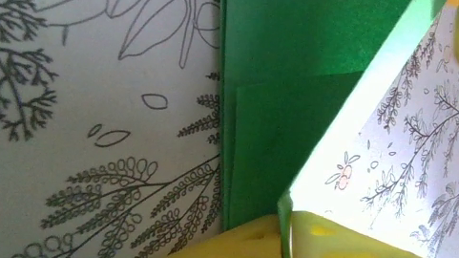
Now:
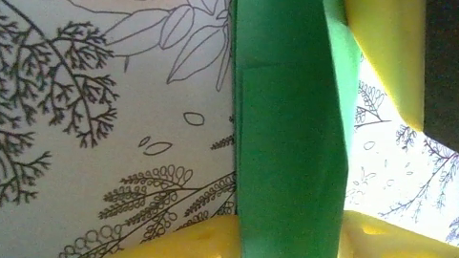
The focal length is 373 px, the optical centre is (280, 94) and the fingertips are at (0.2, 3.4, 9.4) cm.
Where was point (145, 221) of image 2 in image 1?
[102, 226]
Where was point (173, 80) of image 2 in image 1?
[126, 56]
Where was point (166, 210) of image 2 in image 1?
[128, 212]
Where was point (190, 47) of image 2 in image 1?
[145, 16]
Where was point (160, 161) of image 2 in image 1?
[117, 154]
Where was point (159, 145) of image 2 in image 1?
[114, 134]
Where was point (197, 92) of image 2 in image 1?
[156, 69]
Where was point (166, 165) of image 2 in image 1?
[124, 158]
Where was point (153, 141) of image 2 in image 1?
[105, 130]
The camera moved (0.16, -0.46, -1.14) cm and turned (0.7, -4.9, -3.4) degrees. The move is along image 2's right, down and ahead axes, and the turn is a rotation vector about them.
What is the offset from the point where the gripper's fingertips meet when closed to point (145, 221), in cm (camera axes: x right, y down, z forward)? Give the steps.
Same point in image 1: (102, 226)
Lens distortion: small
Corrected for the turn = (102, 226) rotated by (-0.7, 4.9, 3.4) degrees = (132, 217)
Shift in x = 132 - 145 = -13 px
Pixels from centre = 132 - 280 = -148 px
Depth = (focal length * move right - pixels from centre * move ahead) / shift = (373 * 0.16 - (-148) * (-1.14)) / (-13) = (59.68 - 168.72) / (-13) = -109.04 / (-13) = 8.4 cm
Right of the camera = (x - centre x) * depth / focal length = (145 - 280) * 8.4 / 373 = -3.0 cm
Down from the camera = (y - centre y) * depth / focal length = (221 - 94) * 8.4 / 373 = 2.9 cm
From the fingertips = (right, down, depth) - fingertips = (-3.0, 2.9, 8.4) - (0.2, 3.4, 9.4) = (-3.2, -0.5, -1.0) cm
Would closing now pinch that exact spot? maybe
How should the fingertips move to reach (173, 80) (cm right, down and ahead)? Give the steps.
Same point in image 1: (126, 56)
Lens distortion: small
Corrected for the turn = (126, 56) rotated by (-0.7, 4.9, 3.4) degrees = (165, 54)
Shift in y = 54 - 80 = -26 px
Pixels from centre = 54 - 94 = -40 px
Depth = (focal length * move down - pixels from centre * move ahead) / shift = (373 * (-0.46) - (-40) * (-1.14)) / (-26) = (-171.58 - 45.6) / (-26) = -217.18 / (-26) = 8.4 cm
Right of the camera = (x - centre x) * depth / focal length = (173 - 280) * 8.4 / 373 = -2.4 cm
Down from the camera = (y - centre y) * depth / focal length = (80 - 94) * 8.4 / 373 = -0.3 cm
From the fingertips = (right, down, depth) - fingertips = (-2.4, -0.3, 8.4) - (0.2, 3.4, 9.4) = (-2.6, -3.7, -1.0) cm
Would closing now pinch that exact spot? no
